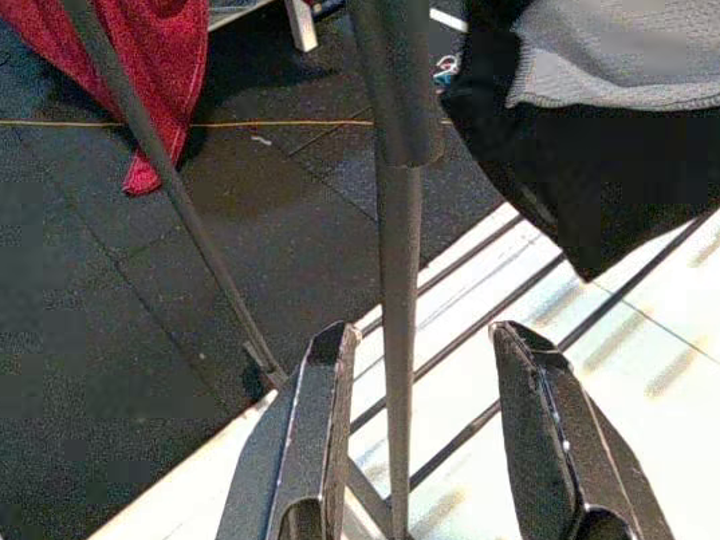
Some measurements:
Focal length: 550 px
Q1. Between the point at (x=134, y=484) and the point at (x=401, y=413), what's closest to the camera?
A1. the point at (x=401, y=413)

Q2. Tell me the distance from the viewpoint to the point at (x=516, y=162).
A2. approx. 372 millimetres

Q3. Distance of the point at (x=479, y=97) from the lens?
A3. approx. 367 millimetres

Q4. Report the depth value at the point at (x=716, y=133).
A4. approx. 268 millimetres

